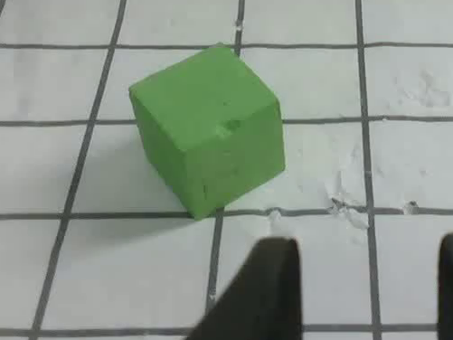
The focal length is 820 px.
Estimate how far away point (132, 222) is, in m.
0.260
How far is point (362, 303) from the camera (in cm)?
24.0
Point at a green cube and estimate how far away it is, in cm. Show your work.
Location: (208, 128)
Edges: (172, 64), (250, 191)
Size in the image = √((250 - 172)² + (191 - 64)²) = 149 px
Real size ≈ 4.8 cm
Distance from the camera = focal length · real size / size in the image = 820 · 4.8 / 149 = 26.4 cm
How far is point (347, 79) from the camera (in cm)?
30.8
